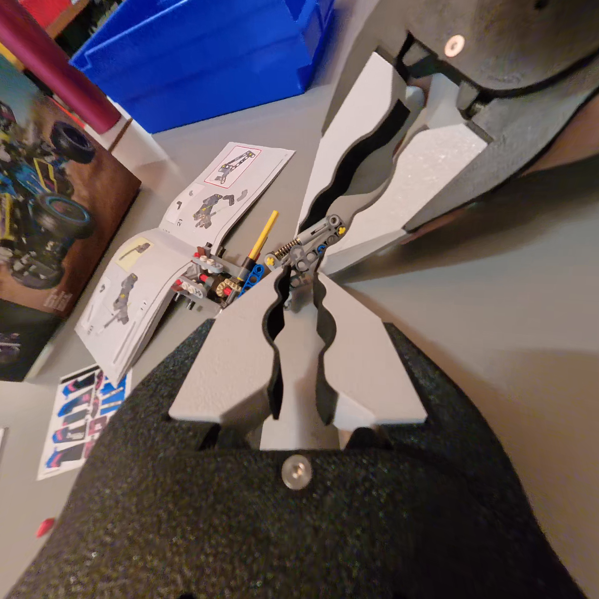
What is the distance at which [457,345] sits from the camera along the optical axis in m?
0.136

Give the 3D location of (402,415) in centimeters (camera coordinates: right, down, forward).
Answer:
(2.6, 3.0, 6.4)

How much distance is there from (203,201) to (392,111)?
206 millimetres

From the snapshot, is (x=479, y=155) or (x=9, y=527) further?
(x=9, y=527)

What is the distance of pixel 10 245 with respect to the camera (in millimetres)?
223

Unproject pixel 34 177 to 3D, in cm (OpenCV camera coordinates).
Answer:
(-24.7, -11.4, 23.4)

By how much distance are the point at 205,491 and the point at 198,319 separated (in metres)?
0.172

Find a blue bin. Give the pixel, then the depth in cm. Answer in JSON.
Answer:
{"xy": [201, 58], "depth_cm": 27.3}

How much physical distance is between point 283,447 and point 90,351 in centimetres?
20.7

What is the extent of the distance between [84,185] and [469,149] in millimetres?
350

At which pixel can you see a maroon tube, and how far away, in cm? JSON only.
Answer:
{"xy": [55, 68], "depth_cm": 39.0}

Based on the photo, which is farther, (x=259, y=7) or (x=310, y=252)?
(x=259, y=7)

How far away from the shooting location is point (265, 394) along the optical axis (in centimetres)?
7.0

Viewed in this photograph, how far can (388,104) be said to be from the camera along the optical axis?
0.365ft

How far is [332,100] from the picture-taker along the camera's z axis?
5.06 inches

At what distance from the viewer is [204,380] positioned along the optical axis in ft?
0.240

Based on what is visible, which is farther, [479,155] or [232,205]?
[232,205]

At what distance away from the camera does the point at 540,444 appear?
110mm

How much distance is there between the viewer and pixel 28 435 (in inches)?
8.50
